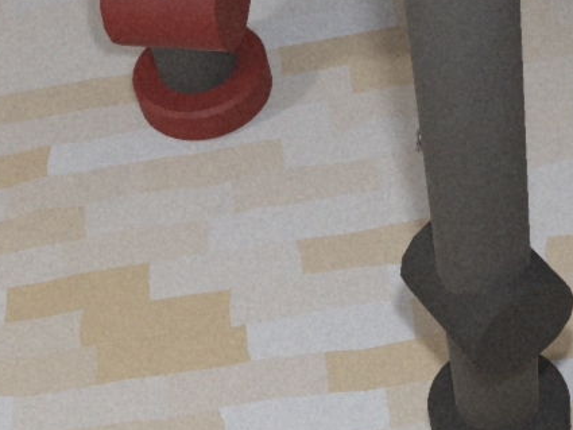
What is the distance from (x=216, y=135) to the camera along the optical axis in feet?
4.008

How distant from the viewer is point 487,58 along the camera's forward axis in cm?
71.0

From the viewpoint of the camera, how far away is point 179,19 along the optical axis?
113.6cm

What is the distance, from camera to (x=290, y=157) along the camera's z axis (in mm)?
1202

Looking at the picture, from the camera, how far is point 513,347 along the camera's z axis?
87.7 cm

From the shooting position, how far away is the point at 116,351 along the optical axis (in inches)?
43.74

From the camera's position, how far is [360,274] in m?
1.118

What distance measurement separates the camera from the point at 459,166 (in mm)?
771

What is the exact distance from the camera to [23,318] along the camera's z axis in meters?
1.145
